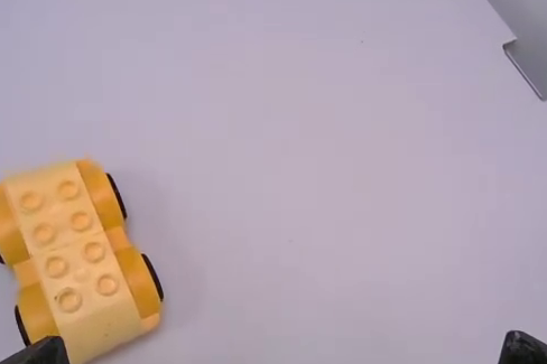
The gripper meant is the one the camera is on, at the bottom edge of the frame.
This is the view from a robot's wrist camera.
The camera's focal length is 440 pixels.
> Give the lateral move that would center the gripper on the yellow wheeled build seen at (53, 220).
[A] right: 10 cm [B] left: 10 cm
B
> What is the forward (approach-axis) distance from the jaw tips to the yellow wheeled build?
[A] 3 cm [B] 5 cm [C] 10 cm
C
